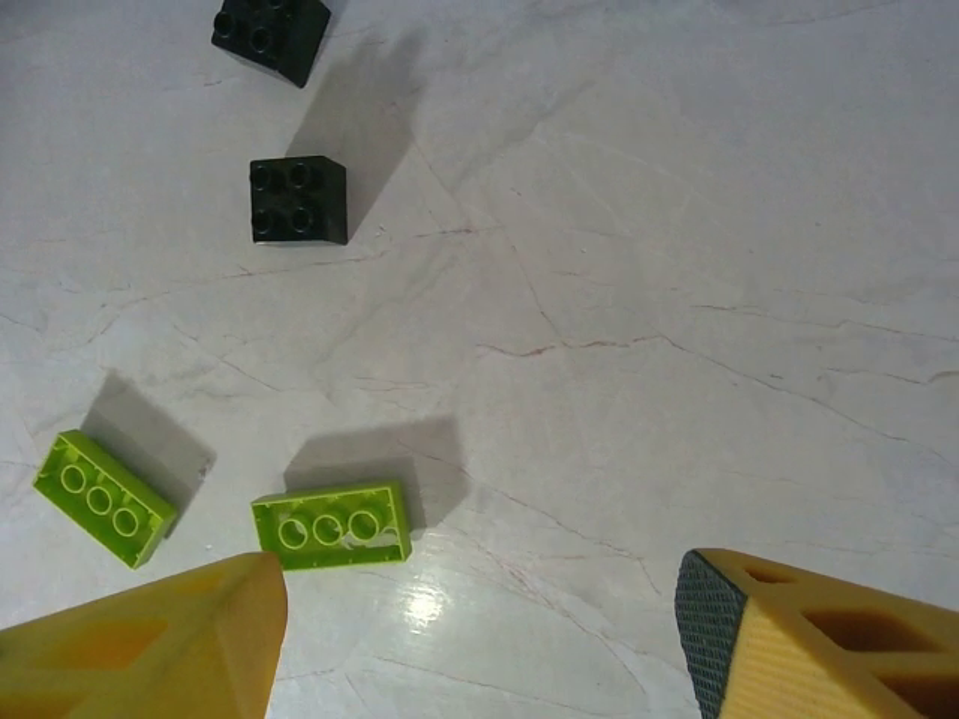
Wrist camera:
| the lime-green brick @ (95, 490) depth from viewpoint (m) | 0.264 |
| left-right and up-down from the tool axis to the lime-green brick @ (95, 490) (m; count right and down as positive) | [-0.173, 0.097] |
